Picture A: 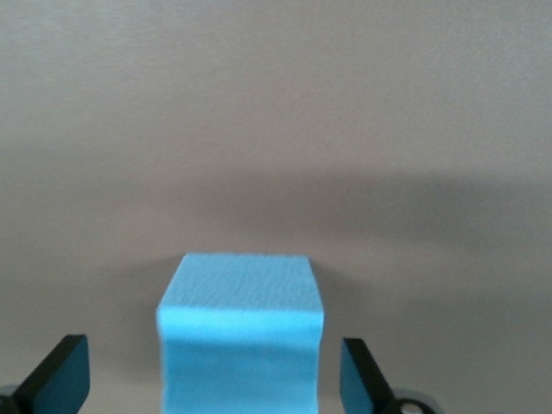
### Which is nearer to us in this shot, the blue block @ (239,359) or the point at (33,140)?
the blue block @ (239,359)

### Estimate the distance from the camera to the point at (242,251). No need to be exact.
21 centimetres

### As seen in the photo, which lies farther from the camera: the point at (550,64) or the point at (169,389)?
the point at (550,64)

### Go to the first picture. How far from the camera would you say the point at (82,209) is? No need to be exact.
20 centimetres

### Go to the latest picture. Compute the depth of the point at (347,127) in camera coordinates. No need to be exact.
20 centimetres

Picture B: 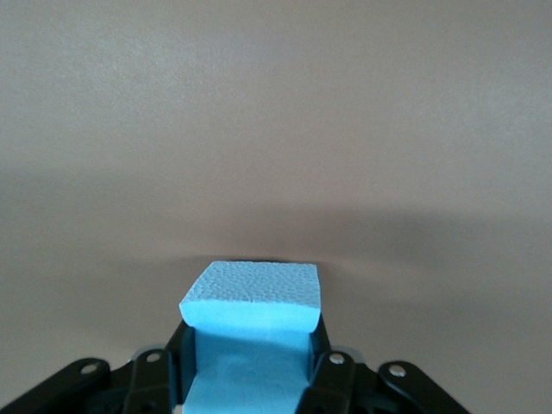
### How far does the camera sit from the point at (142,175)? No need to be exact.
20 centimetres

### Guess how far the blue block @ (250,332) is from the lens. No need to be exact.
13 centimetres

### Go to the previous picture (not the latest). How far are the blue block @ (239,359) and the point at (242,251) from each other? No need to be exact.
6 centimetres

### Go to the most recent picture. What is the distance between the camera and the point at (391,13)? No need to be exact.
18 centimetres

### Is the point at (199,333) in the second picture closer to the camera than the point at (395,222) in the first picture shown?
yep

